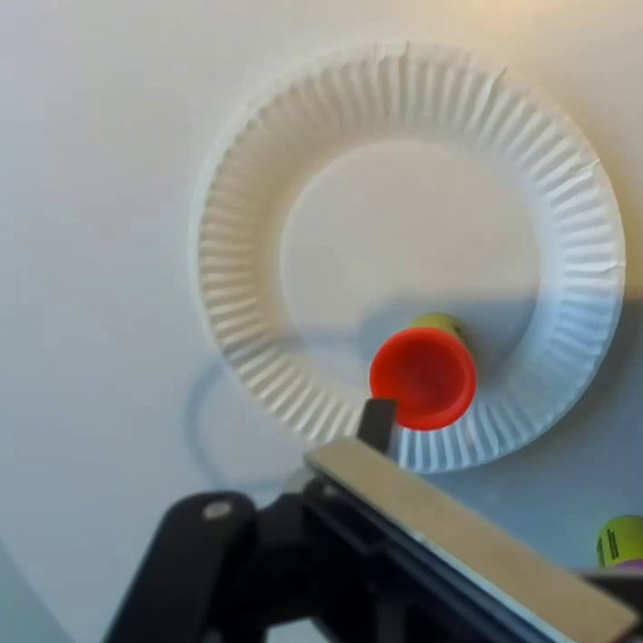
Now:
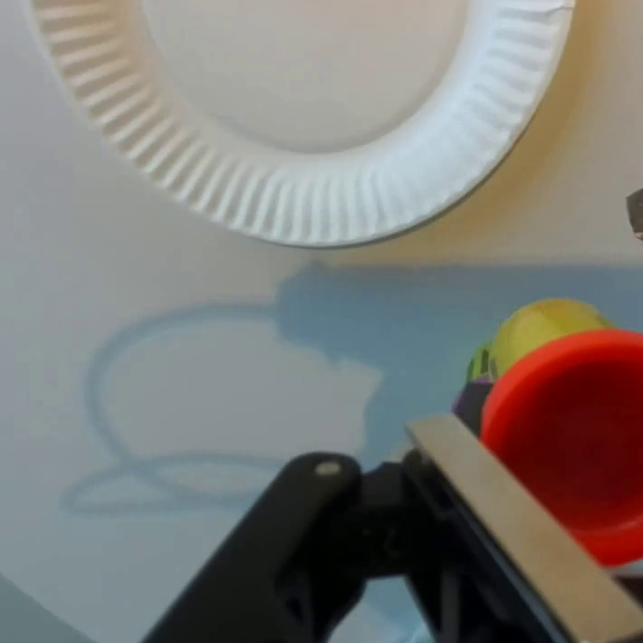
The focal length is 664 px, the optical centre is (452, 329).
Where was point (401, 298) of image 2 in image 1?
[526, 494]
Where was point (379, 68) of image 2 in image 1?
[477, 328]
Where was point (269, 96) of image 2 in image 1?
hidden
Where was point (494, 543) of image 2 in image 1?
on the gripper
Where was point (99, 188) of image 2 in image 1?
[272, 451]
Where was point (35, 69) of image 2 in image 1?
[218, 375]
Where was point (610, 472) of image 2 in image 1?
out of view
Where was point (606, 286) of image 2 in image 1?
out of view
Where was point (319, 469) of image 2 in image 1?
on the gripper
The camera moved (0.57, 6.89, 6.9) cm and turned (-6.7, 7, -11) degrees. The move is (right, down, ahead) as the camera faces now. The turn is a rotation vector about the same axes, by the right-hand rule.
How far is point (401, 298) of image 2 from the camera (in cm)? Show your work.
Same point in image 1: (526, 494)
Lens distortion: small
Corrected for the turn = (526, 494) rotated by (6.7, -7, 11) degrees = (420, 417)
Disparity in y = 417 − 298 = 119 px
Pixels from centre = 417 − 329 = 88 px
Depth = (focal length × move down − pixels from centre × move ahead) / disparity = (664 × 6.89 − 88 × 6.9) / 119 = (4574.96 − 607.2) / 119 = 3967.76 / 119 = 33.3 cm
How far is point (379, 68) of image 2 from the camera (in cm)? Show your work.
Same point in image 1: (477, 328)
Lens distortion: small
Corrected for the turn = (477, 328) rotated by (6.7, -7, 11) degrees = (403, 247)
Disparity in y = 247 − 68 = 179 px
Pixels from centre = 247 − 329 = -82 px
Depth = (focal length × move down − pixels from centre × move ahead) / disparity = (664 × 6.89 − (-82) × 6.9) / 179 = (4574.96 − (-565.8)) / 179 = 5140.76 / 179 = 28.7 cm
